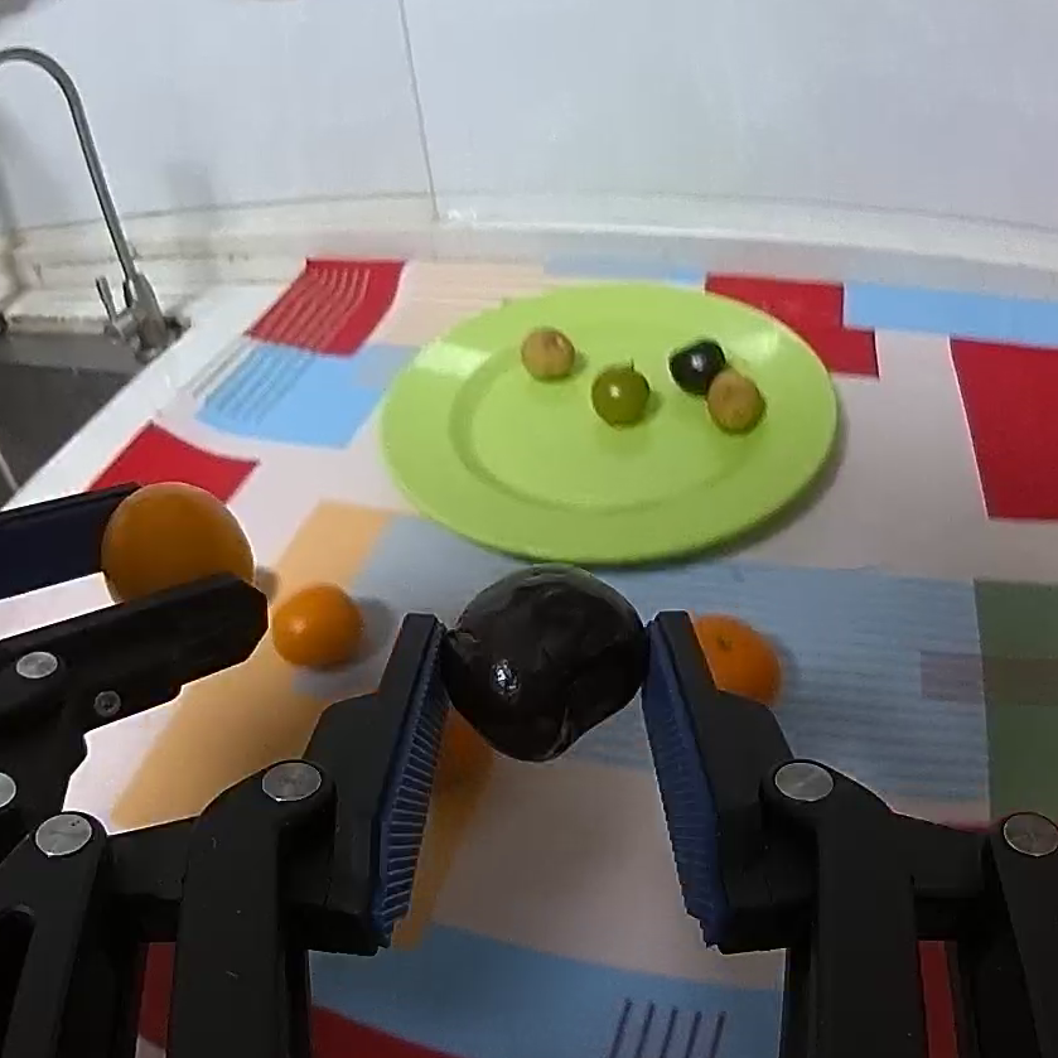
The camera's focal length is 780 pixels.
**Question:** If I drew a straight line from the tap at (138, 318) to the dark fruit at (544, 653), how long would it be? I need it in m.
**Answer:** 0.531m

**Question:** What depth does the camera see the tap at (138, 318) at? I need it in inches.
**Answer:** 20.7in

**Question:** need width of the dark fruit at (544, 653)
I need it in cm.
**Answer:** 3.0cm

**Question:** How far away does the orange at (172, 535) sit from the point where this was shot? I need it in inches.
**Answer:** 5.5in

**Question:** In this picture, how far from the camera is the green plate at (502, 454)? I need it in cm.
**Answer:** 37.2cm

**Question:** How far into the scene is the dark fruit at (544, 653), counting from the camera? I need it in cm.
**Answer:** 10.7cm

